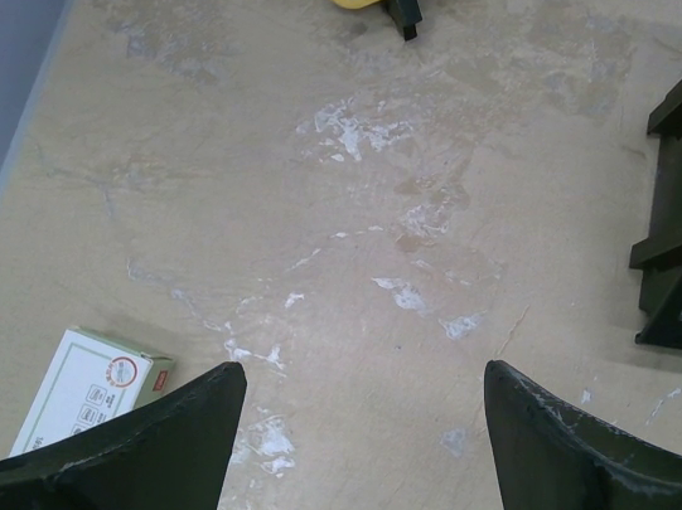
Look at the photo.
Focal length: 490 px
How far off is the small red-and-white box at 87,388 from whoever took this picture, in centimetres?
Answer: 27.6 cm.
Q: lateral offset of the small red-and-white box at 87,388 from the end effector's fingertips. Use centimetres.
Answer: 16.3 cm to the left.
